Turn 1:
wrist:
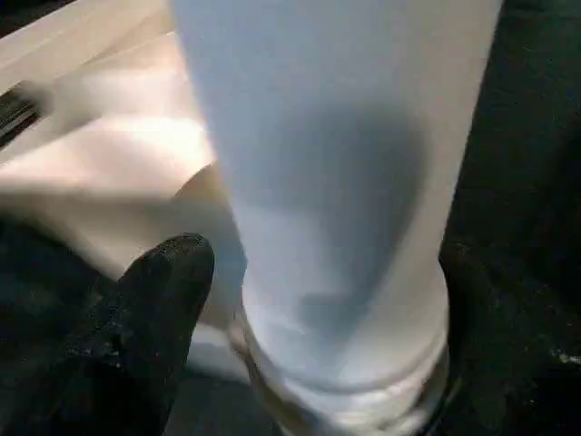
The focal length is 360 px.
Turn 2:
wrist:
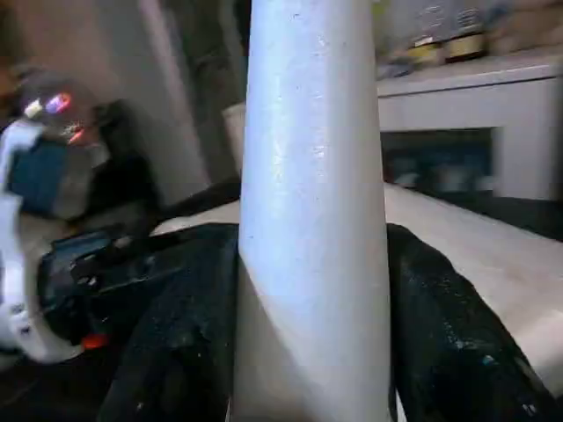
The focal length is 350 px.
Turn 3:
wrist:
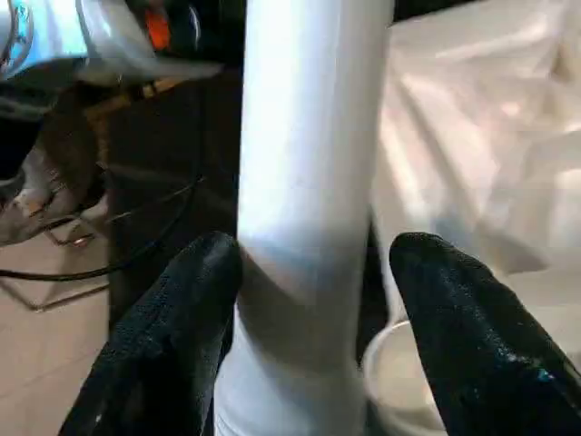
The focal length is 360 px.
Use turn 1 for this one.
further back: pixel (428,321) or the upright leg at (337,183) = pixel (428,321)
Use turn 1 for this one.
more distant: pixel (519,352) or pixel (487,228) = pixel (487,228)
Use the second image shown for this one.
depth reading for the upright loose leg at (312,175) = 8.2 cm
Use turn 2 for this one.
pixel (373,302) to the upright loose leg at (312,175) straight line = 3.2 cm
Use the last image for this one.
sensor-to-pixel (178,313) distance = 6.9 cm
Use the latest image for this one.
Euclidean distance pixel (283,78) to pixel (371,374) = 17.3 cm
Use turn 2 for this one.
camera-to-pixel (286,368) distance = 7.4 cm
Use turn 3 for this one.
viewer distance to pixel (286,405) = 10.1 cm
